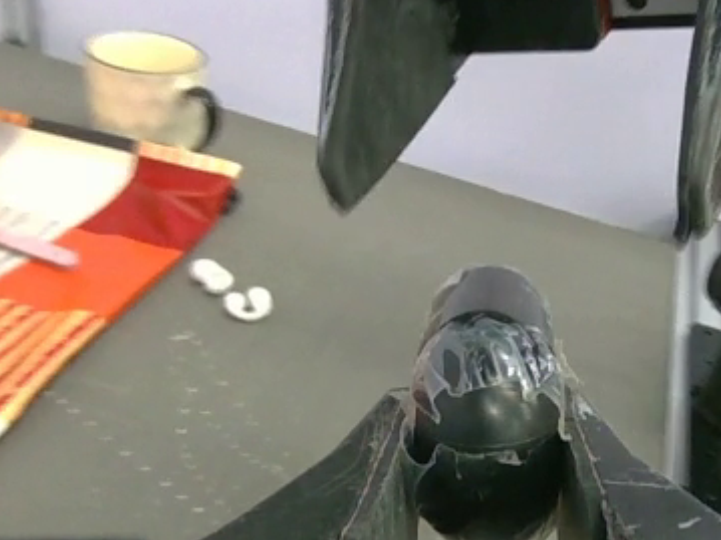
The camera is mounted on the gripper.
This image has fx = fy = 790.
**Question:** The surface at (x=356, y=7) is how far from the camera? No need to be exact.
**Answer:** 17 centimeters.

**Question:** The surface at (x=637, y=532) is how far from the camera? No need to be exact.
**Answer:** 8 centimeters.

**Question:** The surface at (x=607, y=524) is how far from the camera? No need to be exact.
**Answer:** 8 centimeters.

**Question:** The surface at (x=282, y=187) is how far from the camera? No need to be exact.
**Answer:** 69 centimeters.

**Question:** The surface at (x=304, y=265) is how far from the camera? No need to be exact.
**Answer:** 59 centimeters.

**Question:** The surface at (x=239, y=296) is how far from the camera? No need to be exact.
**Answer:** 54 centimeters.

